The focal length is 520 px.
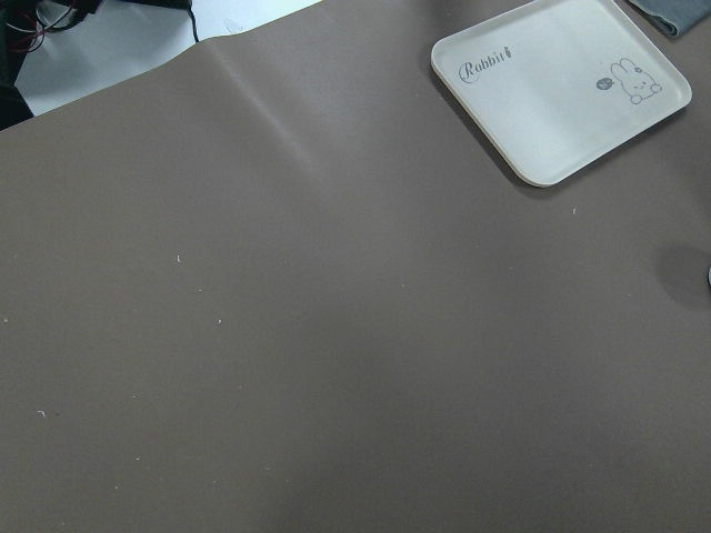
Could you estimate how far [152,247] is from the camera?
1.565ft

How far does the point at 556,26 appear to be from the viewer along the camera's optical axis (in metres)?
0.675

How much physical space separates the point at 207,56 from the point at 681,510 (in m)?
0.656

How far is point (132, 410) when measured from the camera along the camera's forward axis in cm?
42.5

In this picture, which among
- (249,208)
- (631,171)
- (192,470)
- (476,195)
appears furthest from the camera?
(631,171)

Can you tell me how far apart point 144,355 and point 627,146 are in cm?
58.6

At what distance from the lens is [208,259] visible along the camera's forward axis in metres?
0.482

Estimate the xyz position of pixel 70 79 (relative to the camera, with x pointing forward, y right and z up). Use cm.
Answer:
(64.2, -35.6, 23.7)

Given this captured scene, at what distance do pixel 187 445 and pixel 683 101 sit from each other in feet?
2.325

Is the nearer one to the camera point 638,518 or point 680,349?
point 638,518

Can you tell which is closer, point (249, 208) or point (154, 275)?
point (154, 275)

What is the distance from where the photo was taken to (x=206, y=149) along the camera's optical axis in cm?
52.3

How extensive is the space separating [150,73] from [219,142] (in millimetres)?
109

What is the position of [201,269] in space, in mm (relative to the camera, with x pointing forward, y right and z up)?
(478, -143, 0)

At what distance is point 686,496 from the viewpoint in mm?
481

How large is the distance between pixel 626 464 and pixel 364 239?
32.6 cm

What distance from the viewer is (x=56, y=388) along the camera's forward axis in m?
0.421

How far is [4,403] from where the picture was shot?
0.410 meters

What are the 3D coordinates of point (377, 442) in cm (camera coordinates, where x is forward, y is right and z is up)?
(45.0, 1.8, -15.1)

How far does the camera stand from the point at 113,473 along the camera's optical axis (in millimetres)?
406

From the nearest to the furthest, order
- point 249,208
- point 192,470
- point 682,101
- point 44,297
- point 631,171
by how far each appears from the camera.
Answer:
point 192,470 < point 44,297 < point 249,208 < point 631,171 < point 682,101

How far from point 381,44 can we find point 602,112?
28.4cm

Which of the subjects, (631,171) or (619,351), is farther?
(631,171)
